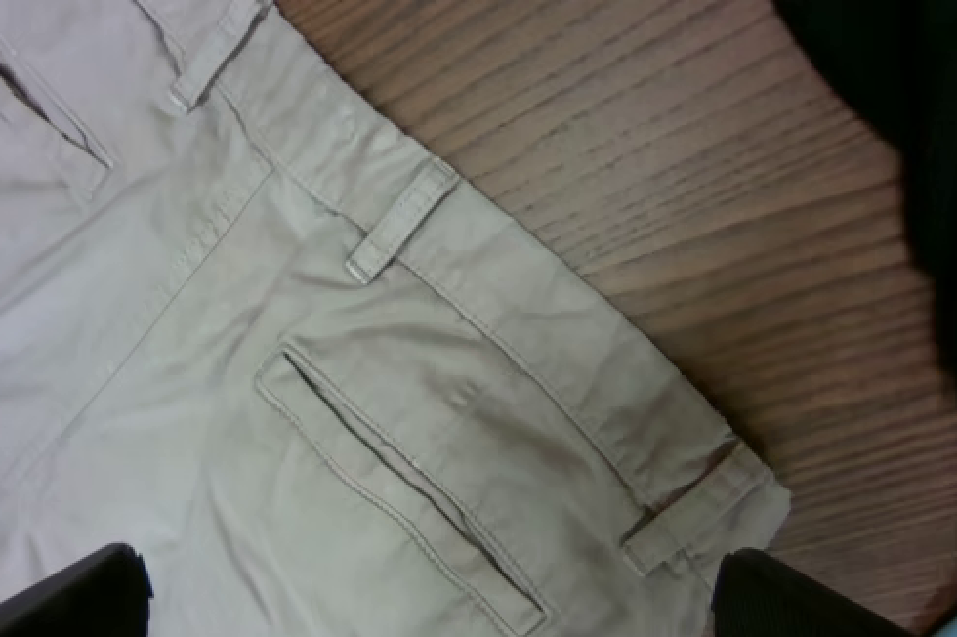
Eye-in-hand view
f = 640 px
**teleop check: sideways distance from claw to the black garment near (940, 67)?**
Right: 13.8 cm.

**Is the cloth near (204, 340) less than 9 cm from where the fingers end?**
No.

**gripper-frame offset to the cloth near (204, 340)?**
Left: 9.9 cm, then down: 4.0 cm, then forward: 17.9 cm.

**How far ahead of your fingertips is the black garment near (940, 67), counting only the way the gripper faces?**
About 11.6 cm.

